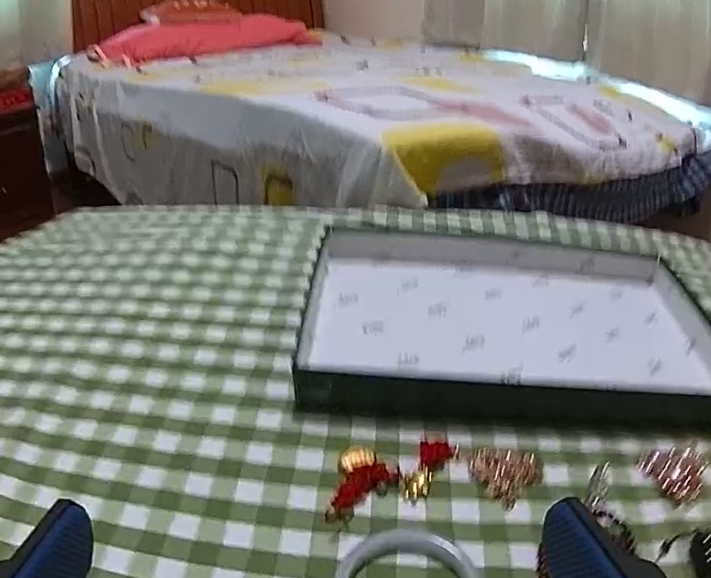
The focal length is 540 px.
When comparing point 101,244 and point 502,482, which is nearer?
point 502,482

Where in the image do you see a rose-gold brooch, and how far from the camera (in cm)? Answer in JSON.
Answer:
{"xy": [506, 475], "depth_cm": 28.7}

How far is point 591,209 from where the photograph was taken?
3.472ft

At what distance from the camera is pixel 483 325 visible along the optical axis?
1.399 ft

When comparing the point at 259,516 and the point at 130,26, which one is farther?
the point at 130,26

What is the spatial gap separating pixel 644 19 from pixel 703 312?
1.61 meters

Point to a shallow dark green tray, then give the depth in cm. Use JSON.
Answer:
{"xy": [515, 397], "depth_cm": 31.8}

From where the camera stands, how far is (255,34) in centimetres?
215.4

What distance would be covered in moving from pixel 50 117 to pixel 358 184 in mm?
2040

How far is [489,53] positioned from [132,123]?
1463 millimetres

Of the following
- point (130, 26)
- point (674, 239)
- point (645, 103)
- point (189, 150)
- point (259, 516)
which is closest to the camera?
point (259, 516)

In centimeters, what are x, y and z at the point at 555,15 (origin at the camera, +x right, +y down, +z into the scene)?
(74.7, -102.7, 174.1)

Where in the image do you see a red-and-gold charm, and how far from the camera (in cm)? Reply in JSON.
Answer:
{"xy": [360, 477], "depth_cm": 27.9}

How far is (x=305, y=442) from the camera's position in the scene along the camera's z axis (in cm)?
31.1

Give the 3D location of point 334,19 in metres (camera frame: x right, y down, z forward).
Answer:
(-0.097, -1.537, 2.831)

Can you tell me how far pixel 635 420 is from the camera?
0.32 meters

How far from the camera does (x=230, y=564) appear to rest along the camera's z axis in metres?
0.23

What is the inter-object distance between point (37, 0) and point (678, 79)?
2.50 m

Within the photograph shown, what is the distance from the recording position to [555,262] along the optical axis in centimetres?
49.9

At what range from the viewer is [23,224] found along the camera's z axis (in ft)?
6.32
